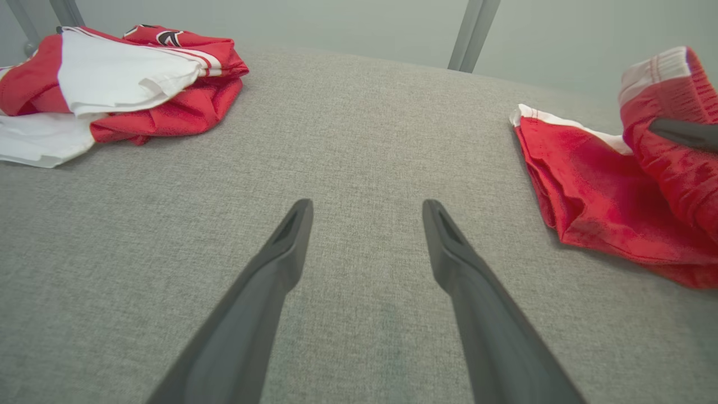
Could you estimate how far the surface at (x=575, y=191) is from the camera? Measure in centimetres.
18.8 cm
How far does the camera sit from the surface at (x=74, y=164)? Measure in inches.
7.4 in
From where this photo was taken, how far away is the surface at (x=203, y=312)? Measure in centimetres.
13.7 cm
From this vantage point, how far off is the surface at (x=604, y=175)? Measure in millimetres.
204 mm
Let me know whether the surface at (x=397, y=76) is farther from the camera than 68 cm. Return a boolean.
false
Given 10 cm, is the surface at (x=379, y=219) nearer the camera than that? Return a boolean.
false
